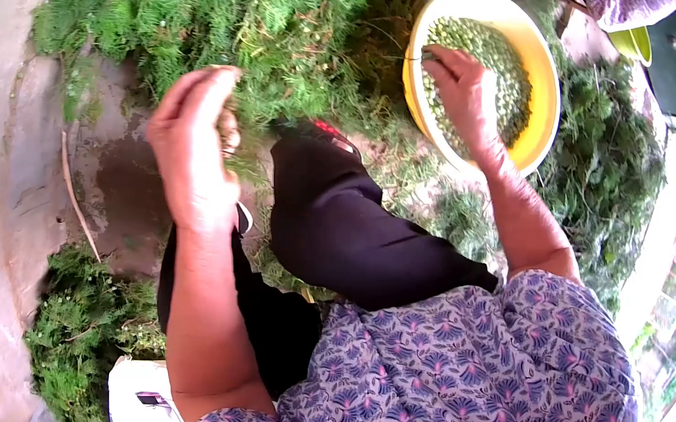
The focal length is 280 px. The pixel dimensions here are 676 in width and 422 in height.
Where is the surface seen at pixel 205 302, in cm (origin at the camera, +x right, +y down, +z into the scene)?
(-10.4, 7.5, 19.9)

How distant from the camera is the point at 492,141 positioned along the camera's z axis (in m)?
0.266

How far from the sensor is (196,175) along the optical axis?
0.169 m

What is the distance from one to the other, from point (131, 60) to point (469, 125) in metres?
0.757

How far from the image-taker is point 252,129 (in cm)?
56.4

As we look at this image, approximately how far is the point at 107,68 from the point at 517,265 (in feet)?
3.237

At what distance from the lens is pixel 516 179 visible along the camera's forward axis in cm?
27.6

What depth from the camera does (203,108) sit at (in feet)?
0.532

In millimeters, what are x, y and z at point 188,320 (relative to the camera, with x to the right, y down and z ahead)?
(-124, 94, 199)

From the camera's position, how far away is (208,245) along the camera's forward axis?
7.48 inches

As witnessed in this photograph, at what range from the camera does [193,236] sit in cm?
18.1

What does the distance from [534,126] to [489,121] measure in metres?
0.524

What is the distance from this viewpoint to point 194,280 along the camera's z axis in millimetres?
193

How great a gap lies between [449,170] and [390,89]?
0.904ft

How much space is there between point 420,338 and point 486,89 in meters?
0.252

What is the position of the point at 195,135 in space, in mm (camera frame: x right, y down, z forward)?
(-92, -49, 162)

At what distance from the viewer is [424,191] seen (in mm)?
731

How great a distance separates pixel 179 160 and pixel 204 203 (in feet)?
0.115
